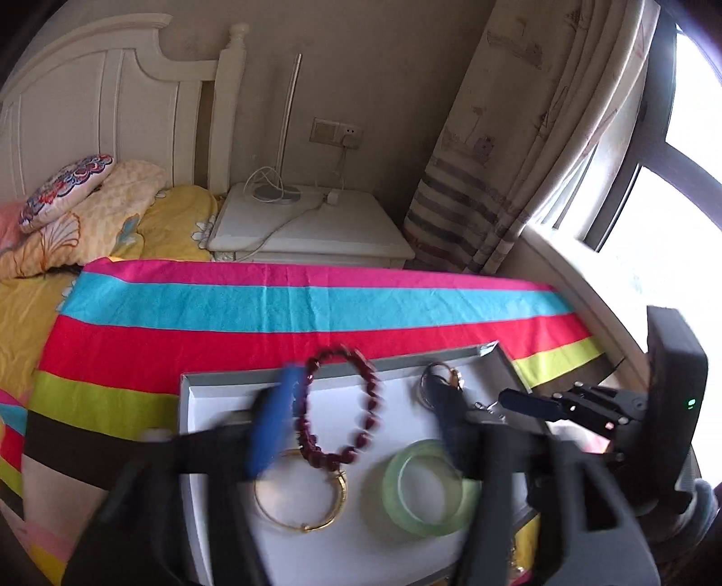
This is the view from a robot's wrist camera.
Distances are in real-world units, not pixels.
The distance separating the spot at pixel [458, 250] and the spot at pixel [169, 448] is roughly 83.5 cm.
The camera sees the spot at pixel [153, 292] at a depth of 23.8 cm.
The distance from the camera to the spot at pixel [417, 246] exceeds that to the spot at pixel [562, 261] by 32.4 cm.
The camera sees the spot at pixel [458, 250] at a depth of 79.5 cm.
